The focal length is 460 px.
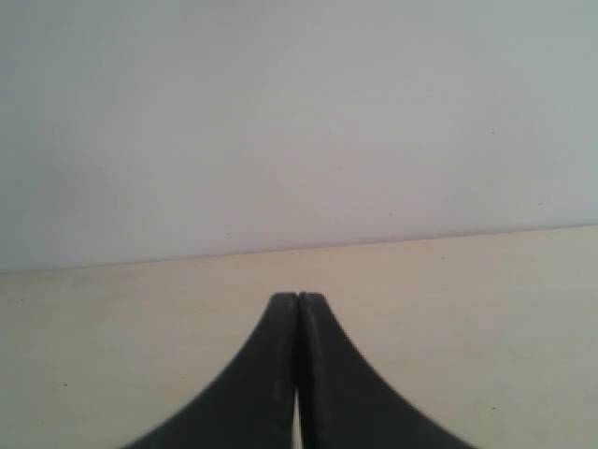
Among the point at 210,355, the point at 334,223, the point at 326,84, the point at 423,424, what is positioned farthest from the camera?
the point at 334,223

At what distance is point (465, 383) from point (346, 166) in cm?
34.8

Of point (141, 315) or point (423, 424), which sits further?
point (141, 315)

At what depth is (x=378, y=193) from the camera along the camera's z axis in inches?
27.77

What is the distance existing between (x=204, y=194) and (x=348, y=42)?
0.295 m

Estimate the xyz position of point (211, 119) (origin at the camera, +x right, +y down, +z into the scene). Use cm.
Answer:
(-11.9, -11.7, 64.1)

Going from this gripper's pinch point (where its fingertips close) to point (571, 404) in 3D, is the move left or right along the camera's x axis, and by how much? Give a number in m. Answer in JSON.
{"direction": "right", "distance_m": 0.236}

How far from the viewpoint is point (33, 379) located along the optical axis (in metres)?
0.464

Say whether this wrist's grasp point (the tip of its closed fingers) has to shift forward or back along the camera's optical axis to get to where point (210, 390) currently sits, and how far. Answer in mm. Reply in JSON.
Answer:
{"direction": "back", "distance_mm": 46}

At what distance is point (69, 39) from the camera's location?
1.927ft

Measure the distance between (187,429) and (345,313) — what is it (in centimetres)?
50.0

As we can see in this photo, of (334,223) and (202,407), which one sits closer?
(202,407)

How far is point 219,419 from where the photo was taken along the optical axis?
0.065 metres

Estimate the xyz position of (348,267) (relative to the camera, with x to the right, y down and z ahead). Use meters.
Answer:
(0.072, 0.091, 0.654)

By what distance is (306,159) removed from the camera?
0.675 m

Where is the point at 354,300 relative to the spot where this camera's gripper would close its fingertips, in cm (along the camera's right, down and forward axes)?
(7.0, 8.9, 45.2)

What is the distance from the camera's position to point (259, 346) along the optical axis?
8.8cm

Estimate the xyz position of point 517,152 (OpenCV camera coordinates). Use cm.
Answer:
(33.6, -7.7, 70.9)

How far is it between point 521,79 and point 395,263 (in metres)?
0.322

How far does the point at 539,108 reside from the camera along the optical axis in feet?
2.265

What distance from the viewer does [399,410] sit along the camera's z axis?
0.225 ft

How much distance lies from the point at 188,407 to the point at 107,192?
25.46 inches

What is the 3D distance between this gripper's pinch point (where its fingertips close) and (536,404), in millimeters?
379

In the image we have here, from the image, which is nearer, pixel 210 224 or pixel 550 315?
pixel 550 315

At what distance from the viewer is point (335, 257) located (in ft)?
2.245

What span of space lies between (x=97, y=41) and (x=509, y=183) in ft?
2.055

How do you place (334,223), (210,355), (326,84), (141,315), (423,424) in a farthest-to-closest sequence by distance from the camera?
(334,223) → (326,84) → (141,315) → (210,355) → (423,424)
